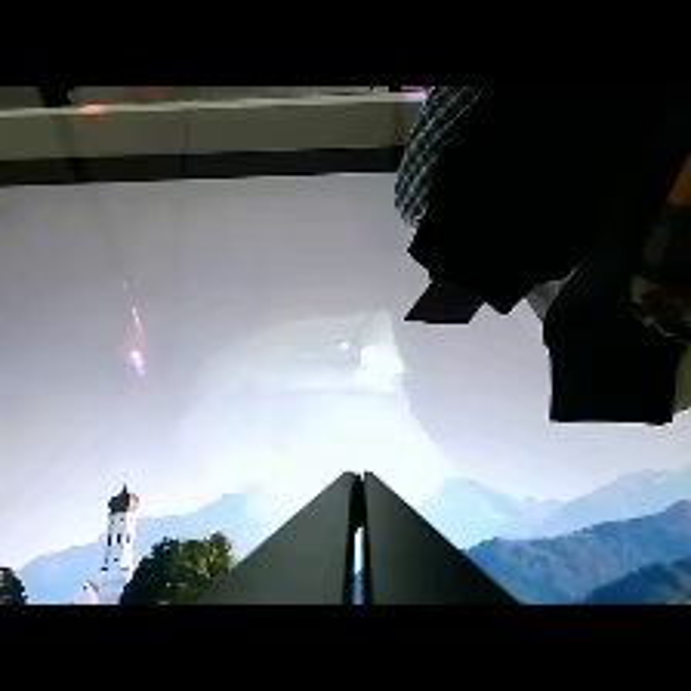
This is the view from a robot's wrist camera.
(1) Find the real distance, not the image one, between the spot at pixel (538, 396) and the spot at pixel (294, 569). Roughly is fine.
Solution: Roughly 19 inches in a straight line.
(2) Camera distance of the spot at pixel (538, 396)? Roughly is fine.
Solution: Roughly 22 inches from the viewpoint.
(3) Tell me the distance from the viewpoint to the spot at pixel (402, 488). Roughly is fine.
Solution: The spot at pixel (402, 488) sits about 20 inches away.
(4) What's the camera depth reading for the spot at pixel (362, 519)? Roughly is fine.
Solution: 6 inches from the camera.
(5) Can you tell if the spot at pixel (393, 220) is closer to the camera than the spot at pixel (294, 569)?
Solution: no
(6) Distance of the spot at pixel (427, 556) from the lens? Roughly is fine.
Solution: Around 5 inches.
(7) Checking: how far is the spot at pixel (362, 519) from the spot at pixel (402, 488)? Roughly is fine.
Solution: It comes to 15 inches.
